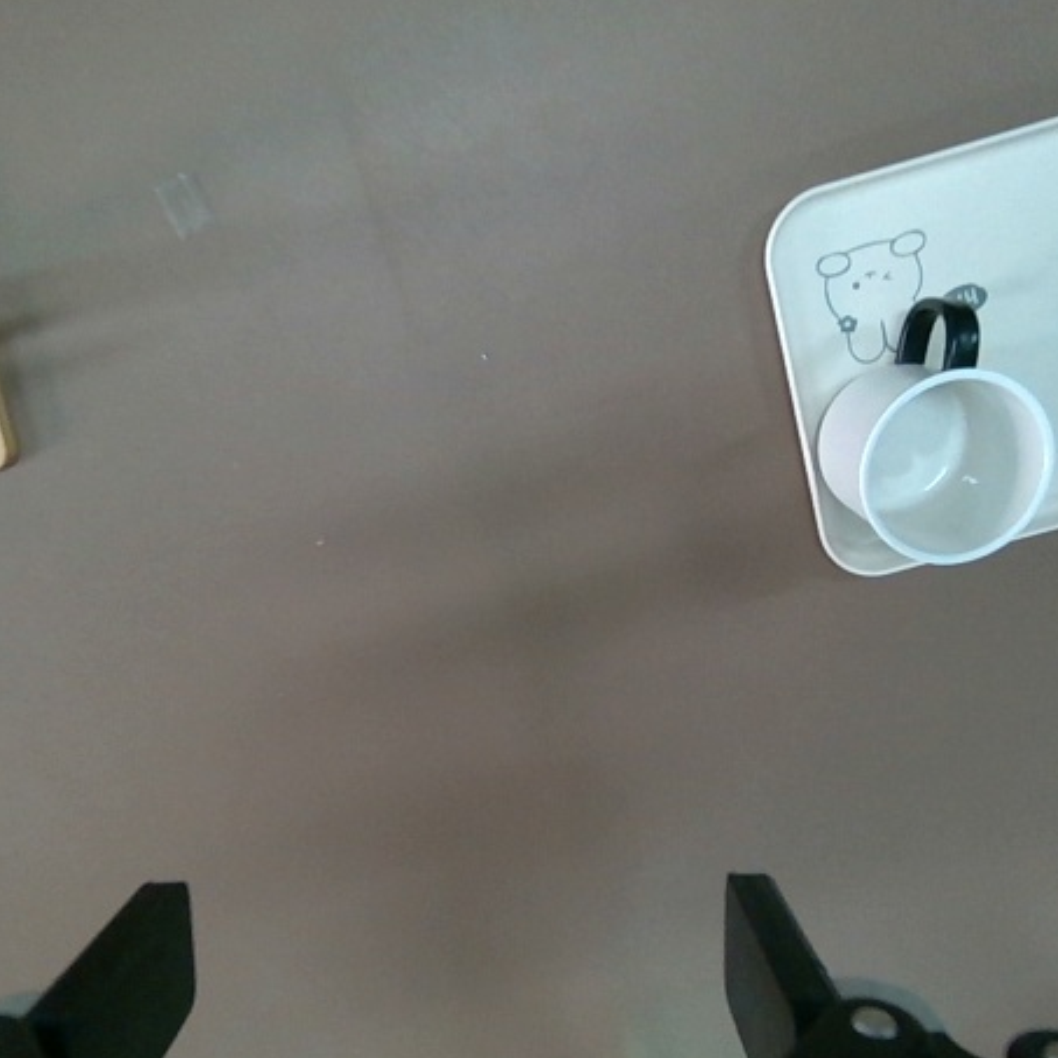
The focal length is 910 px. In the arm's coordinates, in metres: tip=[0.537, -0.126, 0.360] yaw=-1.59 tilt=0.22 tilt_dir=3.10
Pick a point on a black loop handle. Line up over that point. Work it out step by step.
Black loop handle: at (963, 330)
Going straight down, the gripper lands at: (505, 468)
Offset right in the image ≈ 0.219 m
Offset up in the image ≈ 0.078 m
Image right, in the arm's axes = (cos(yaw), sin(yaw)) = (cos(-1.59), sin(-1.59)) = (-0.019, -1.000)
Image up, in the arm's axes = (-sin(yaw), cos(yaw)) = (1.000, -0.019)
Move = offset right × image right + offset up × image up = 0.219 × (-0.019, -1.000) + 0.078 × (1.000, -0.019) = (0.074, -0.220) m
Goal = tip + move = (0.537, -0.126) + (0.074, -0.220) = (0.611, -0.346) m
Distance to move = √(0.074² + (-0.220)²) = 0.232 m
Lined up to begin with (within 0.02 m)? 0.232 ≥ 0.02, so no
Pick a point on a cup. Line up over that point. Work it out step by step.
Cup: at (937, 454)
Going straight down, the gripper lands at: (505, 468)
Offset right in the image ≈ 0.246 m
Offset up in the image ≈ 0.004 m
Image right, in the arm's axes = (cos(yaw), sin(yaw)) = (cos(-1.59), sin(-1.59)) = (-0.019, -1.000)
Image up, in the arm's axes = (-sin(yaw), cos(yaw)) = (1.000, -0.019)
Move = offset right × image right + offset up × image up = 0.246 × (-0.019, -1.000) + 0.004 × (1.000, -0.019) = (-0.001, -0.246) m
Goal = tip + move = (0.537, -0.126) + (-0.001, -0.246) = (0.536, -0.372) m
Distance to move = √((-0.001)² + (-0.246)²) = 0.246 m
Lined up to begin with (within 0.02 m)? 0.246 ≥ 0.02, so no
